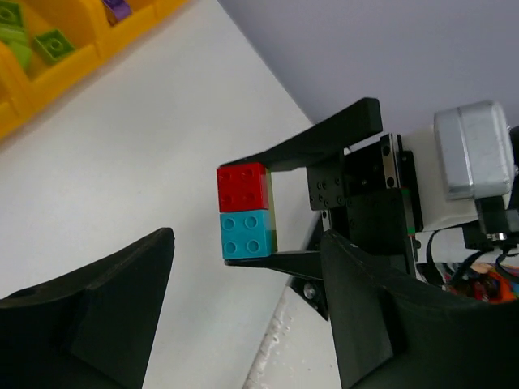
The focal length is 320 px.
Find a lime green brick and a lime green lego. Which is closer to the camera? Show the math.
Lime green brick: at (53, 46), depth ≈ 36.3 cm
Lime green lego: at (22, 52), depth ≈ 32.6 cm
Comparison: 32.6 < 36.3
Answer: lime green lego
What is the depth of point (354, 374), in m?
0.097
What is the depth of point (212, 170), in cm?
50.0
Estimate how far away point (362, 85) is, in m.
0.645
